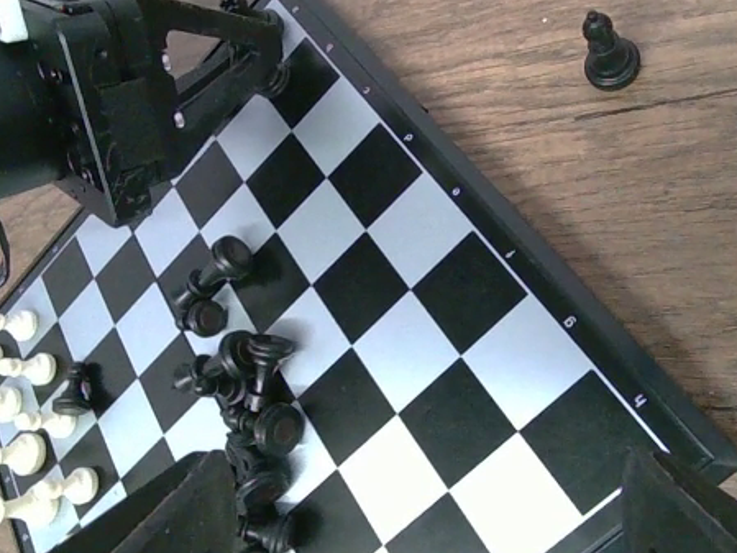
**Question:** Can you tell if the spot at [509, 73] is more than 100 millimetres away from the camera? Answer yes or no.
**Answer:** Yes.

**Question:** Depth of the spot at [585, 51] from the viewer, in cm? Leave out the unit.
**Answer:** 23.2

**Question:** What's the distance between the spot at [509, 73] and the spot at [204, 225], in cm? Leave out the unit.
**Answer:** 15.0

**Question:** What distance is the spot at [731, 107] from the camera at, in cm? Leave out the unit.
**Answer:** 20.2

